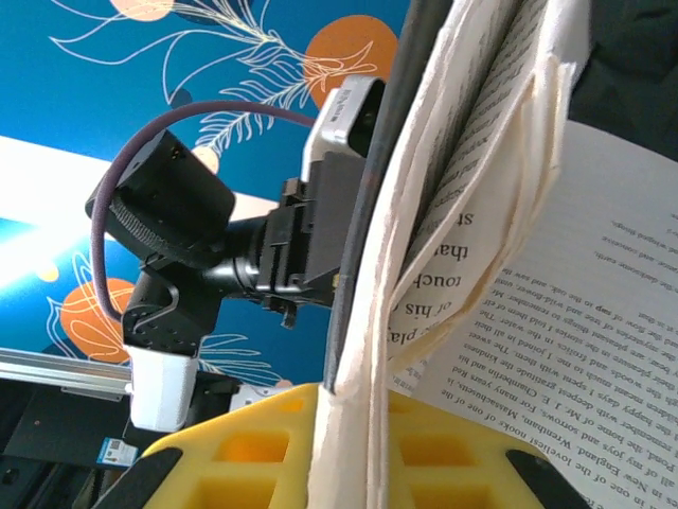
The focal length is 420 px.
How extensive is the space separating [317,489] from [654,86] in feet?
1.08

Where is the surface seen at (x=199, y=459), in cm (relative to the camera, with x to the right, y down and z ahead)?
(-2.0, 3.0, 6.1)

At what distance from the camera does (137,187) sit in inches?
8.64

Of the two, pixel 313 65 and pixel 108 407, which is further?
pixel 108 407

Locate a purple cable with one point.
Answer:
(228, 106)

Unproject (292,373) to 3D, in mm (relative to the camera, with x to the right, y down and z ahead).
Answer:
(-81, 230, 791)

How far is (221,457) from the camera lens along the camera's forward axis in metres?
0.07

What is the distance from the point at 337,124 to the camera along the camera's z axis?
0.23m

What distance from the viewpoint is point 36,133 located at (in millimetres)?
607

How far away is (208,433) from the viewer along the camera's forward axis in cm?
6.8

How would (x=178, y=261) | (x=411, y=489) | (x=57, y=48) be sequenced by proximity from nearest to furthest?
(x=411, y=489), (x=178, y=261), (x=57, y=48)

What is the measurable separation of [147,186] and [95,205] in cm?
3.1

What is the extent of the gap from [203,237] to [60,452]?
2.593 feet

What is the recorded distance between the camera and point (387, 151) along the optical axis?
7.2 centimetres

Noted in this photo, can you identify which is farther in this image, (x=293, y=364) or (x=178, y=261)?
(x=293, y=364)

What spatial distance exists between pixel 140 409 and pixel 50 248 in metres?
0.39

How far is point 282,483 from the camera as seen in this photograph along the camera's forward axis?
0.183 ft

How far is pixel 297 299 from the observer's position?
7.83 inches
